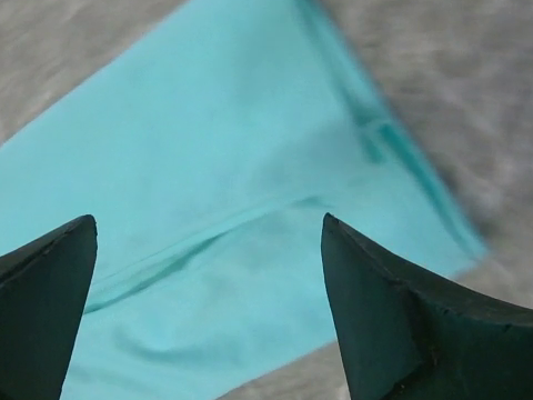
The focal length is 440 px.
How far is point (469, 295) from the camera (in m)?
0.083
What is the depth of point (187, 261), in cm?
28.7
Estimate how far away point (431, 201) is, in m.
0.244
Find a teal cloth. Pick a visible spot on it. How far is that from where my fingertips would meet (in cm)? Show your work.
Where the fingertips would meet: at (206, 226), depth ≈ 14.9 cm
Teal cloth: at (209, 149), depth ≈ 27.1 cm
Forward = object depth - fingertip depth = 27.1 - 14.9 = 12.2 cm
Right of the fingertips ≈ -0.3 cm
Down from the fingertips ≈ -3.3 cm
Straight-line distance = sqrt(forward^2 + right^2 + down^2) = sqrt(12.2^2 + (-0.3)^2 + (-3.3)^2) = 12.6 cm
